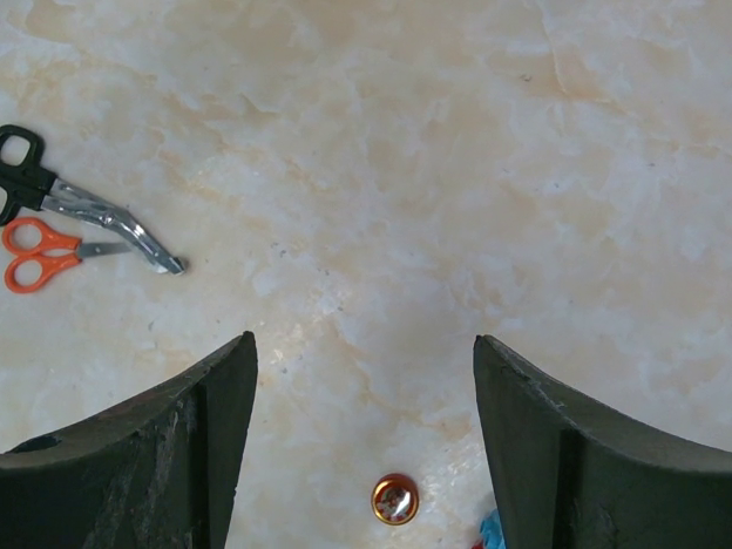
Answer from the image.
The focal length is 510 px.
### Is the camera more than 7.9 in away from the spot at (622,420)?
No.

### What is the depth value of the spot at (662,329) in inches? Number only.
10.8

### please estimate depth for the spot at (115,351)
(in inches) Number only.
11.8

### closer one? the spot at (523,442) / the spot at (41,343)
spot at (523,442)

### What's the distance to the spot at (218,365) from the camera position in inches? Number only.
4.5

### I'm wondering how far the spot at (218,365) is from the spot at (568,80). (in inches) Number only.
10.5

